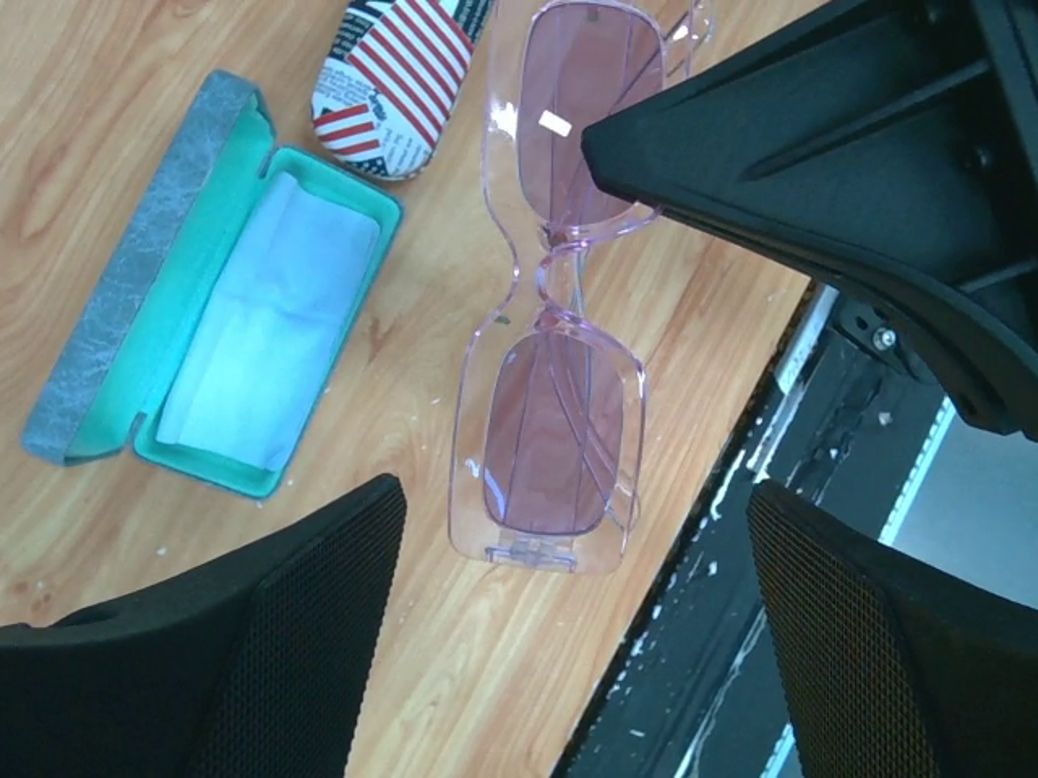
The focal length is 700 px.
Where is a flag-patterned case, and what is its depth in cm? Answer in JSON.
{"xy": [393, 73], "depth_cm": 32.3}
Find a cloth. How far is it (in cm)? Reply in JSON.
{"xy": [278, 316], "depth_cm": 33.9}
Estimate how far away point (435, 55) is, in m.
0.33
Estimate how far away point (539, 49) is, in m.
0.16
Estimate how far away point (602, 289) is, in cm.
39.5
